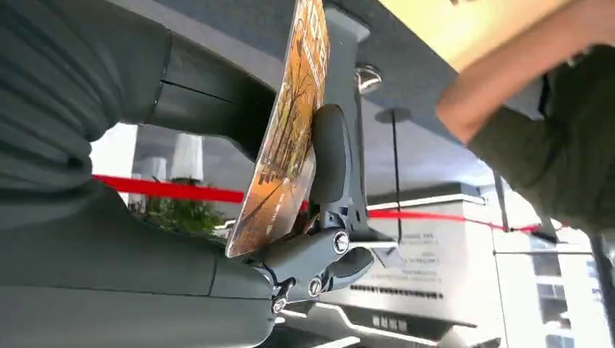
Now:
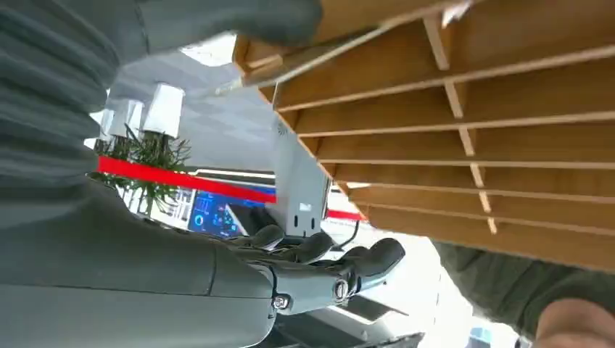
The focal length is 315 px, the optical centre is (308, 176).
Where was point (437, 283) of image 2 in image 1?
[498, 287]
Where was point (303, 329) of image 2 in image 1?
out of view
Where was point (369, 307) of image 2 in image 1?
[431, 326]
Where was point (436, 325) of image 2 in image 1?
[509, 334]
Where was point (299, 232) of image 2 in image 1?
[346, 226]
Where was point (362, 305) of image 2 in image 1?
[423, 325]
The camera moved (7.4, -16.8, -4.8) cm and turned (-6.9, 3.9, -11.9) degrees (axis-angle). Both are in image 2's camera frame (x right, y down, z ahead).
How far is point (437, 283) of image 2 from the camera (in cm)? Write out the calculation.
In image 1: (498, 287)
Lens distortion: small
With the camera's turn undone = (498, 287) rotated by (6.9, -3.9, 11.9) degrees = (442, 275)
Disparity in y = 275 - 283 = -8 px, too small to triangulate
Estimated depth ≈ 553.2 cm
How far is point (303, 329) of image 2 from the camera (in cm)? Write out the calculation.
In image 1: out of view, so can't triangulate
Estimated depth ≈ 550.7 cm
